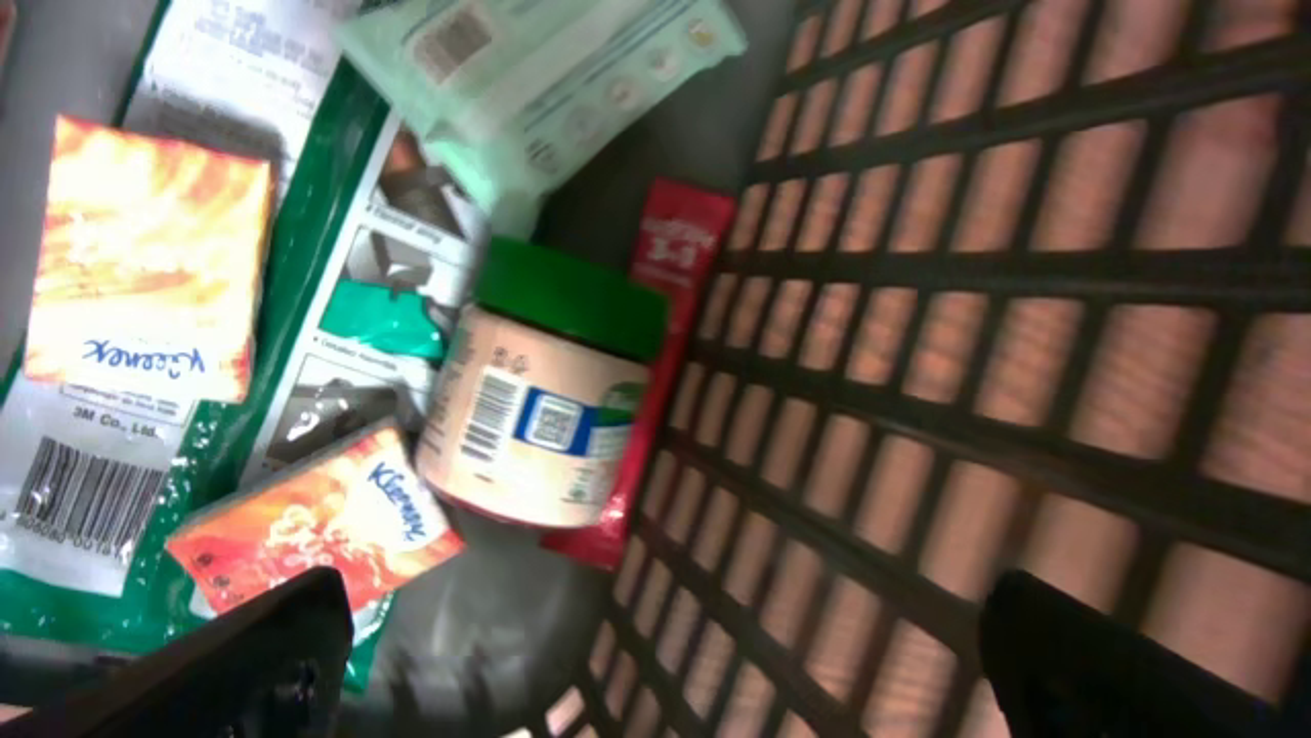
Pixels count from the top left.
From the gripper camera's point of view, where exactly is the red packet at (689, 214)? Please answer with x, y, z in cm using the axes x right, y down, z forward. (1.2, -6.2, 26.6)
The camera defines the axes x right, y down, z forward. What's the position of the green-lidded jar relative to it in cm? (-3.1, -0.7, 20.1)
